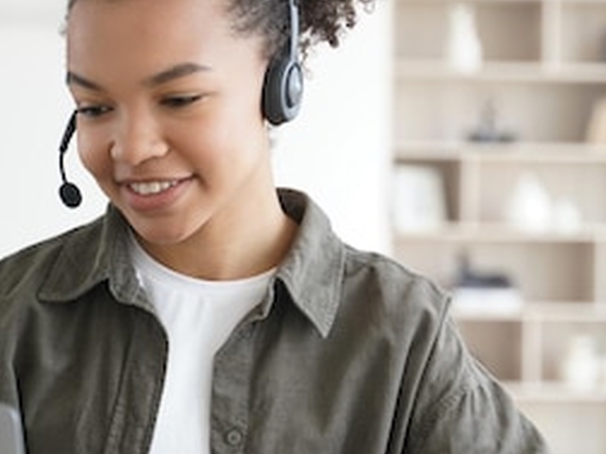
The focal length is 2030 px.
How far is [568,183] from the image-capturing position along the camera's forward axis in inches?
327

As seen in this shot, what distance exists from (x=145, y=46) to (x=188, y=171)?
11 cm

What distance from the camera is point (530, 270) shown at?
831cm

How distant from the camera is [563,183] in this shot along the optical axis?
327 inches

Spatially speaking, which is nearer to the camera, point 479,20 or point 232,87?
point 232,87

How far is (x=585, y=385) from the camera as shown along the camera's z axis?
807 cm

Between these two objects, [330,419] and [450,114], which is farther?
[450,114]

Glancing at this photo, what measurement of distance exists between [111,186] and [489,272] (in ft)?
21.4

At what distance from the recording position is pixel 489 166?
8.33 metres

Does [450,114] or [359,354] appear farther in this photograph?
[450,114]

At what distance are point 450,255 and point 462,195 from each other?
27cm

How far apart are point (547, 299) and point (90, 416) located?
6622 millimetres

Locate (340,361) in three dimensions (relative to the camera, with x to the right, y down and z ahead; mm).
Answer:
(34, 121, 1827)

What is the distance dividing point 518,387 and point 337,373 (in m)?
6.36

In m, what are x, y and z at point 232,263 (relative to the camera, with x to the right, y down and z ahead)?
(-0.07, 0.03, 1.89)

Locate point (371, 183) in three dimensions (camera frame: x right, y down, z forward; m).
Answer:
(0.26, -0.17, 7.83)

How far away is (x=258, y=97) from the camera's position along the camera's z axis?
1837 mm

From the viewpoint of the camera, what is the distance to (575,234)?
8053 mm

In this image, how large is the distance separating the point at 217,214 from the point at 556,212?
646 centimetres

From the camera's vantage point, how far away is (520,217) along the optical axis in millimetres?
8072

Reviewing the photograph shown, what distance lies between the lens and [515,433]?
179 cm
